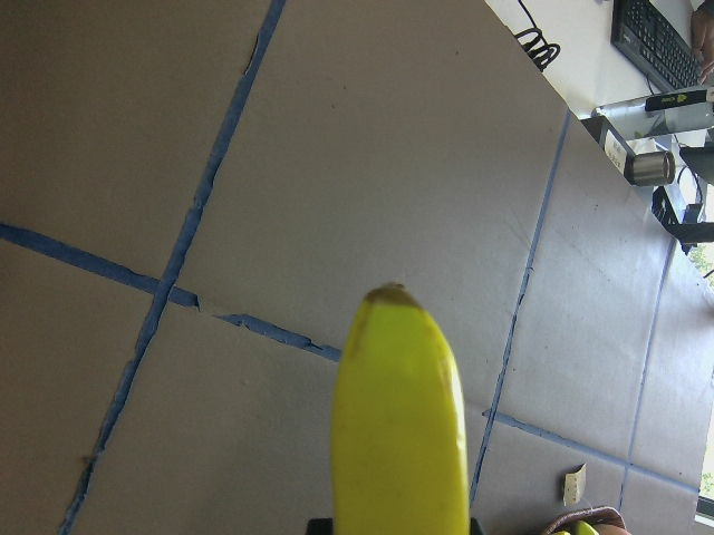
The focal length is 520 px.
Input: Identify the one closer to the camera: the spot at [195, 397] or the spot at [688, 302].
Output: Should be the spot at [195, 397].
Input: Identify the one closer to the camera: the spot at [534, 231] or the spot at [462, 504].
Output: Should be the spot at [462, 504].
Input: Identify the one closer to the camera: the spot at [522, 370] or the spot at [405, 163].
Output: Should be the spot at [405, 163].
Input: Check: the spot at [86, 75] nearer than 20 centimeters to camera?
Output: No
Input: Checking: how far is the spot at [405, 163] from the spot at [462, 504], in centimeters?
Output: 38.0 centimeters
Input: What is the distance between the spot at [534, 231] and the spot at [688, 302], measured point to point, in centimeters?
Output: About 56.8 centimeters.
Input: I want to know how far the spot at [86, 75] is from the spot at [195, 397]. Give it in centimeters.
Output: Roughly 21.3 centimeters.
